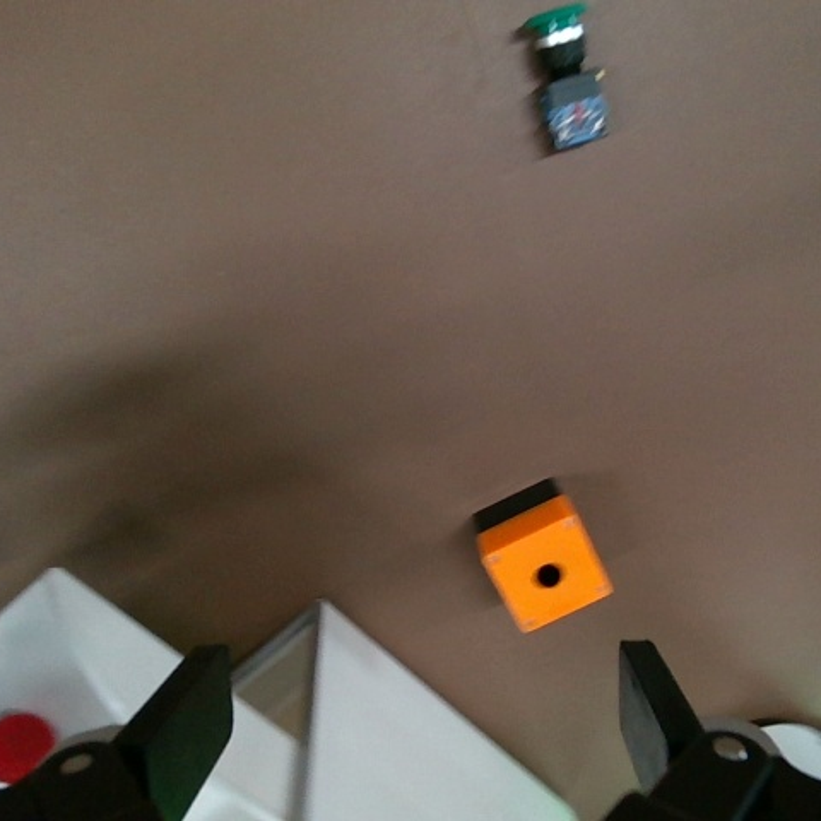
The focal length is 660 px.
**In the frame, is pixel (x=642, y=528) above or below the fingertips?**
Above

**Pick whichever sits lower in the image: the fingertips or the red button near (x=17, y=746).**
The red button near (x=17, y=746)

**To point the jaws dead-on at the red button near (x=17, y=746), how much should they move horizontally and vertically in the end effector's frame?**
22.9 cm to the left, 14.0 cm down

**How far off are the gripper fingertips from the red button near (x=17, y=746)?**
About 32.0 cm

